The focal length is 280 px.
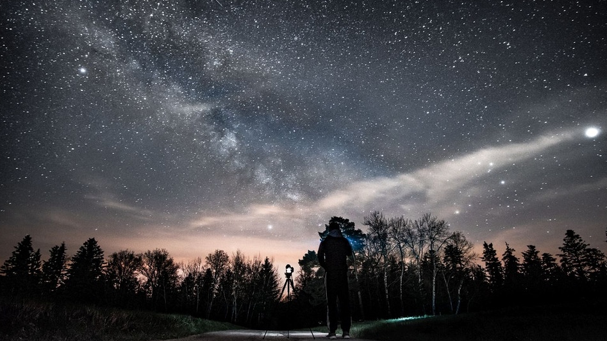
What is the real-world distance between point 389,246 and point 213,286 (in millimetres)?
41352

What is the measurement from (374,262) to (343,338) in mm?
30305

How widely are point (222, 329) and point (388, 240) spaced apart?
21.5 metres

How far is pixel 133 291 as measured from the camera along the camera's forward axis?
57.5 m

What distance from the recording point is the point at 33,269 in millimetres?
59699

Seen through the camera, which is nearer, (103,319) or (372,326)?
(103,319)

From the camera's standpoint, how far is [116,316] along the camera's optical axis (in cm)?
797

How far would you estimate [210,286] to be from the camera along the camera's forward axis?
5956 centimetres

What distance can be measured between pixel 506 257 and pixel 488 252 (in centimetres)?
393

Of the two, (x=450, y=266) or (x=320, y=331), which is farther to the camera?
(x=450, y=266)

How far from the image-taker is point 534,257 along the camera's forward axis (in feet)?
225

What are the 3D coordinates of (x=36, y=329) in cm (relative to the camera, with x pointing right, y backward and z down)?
(-467, -502, 281)

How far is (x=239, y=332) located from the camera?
14241 mm

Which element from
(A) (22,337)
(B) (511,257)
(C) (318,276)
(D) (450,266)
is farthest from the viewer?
(B) (511,257)

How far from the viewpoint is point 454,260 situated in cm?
3814

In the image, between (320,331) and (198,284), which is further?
(198,284)

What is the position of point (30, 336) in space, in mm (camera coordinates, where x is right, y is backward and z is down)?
(-4533, -4766, 2775)

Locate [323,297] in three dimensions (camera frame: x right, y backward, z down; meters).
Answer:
(2.41, -33.63, 15.33)

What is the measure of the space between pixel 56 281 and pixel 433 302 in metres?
75.5

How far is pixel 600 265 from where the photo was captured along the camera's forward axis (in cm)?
5250

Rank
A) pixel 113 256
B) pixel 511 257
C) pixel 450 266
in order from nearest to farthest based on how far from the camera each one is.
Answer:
pixel 450 266, pixel 113 256, pixel 511 257

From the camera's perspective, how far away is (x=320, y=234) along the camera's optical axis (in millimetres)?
36635

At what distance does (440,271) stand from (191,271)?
5051cm
